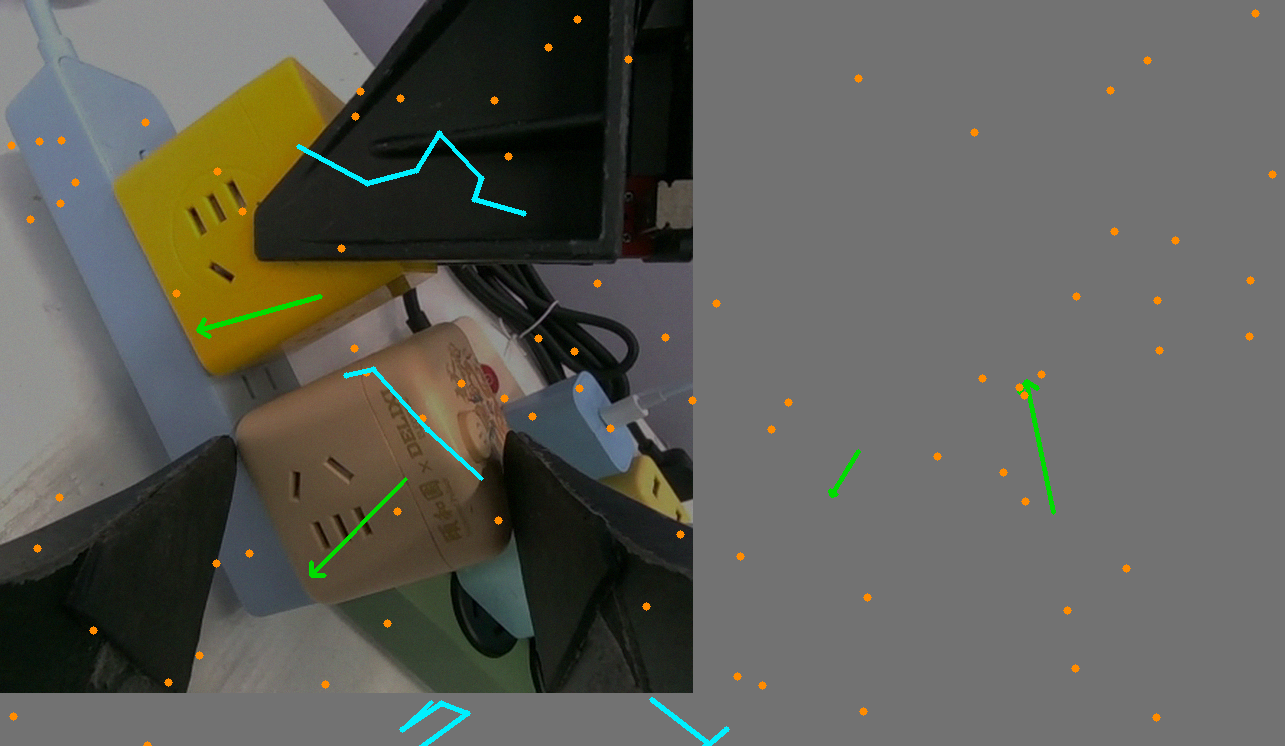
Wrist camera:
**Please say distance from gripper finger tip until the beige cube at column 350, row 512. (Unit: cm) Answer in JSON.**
{"result_cm": 2.0}

